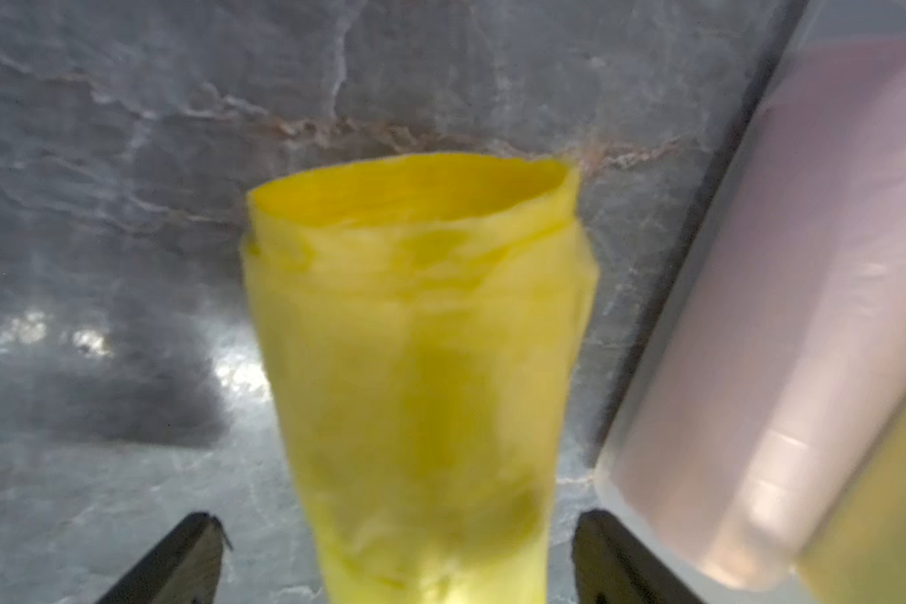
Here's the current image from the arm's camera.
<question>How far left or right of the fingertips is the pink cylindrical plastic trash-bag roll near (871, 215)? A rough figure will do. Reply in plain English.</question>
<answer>The sideways correction needed to align the end effector with the pink cylindrical plastic trash-bag roll near (871, 215) is 10 centimeters to the right.</answer>
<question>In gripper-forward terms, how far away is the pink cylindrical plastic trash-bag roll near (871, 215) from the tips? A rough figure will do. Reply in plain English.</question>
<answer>Projected onto the approach axis, the distance from the fingertips to the pink cylindrical plastic trash-bag roll near (871, 215) comes to 3 centimeters.</answer>
